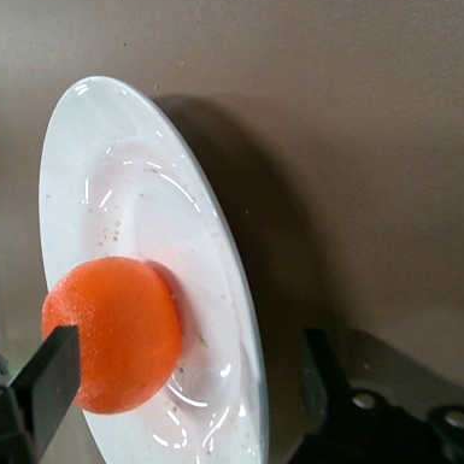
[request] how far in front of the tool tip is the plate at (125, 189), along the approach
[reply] 4.0 inches
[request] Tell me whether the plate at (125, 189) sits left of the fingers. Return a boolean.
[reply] true
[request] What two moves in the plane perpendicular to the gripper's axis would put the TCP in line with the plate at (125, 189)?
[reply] left 1.7 inches / up 1.6 inches
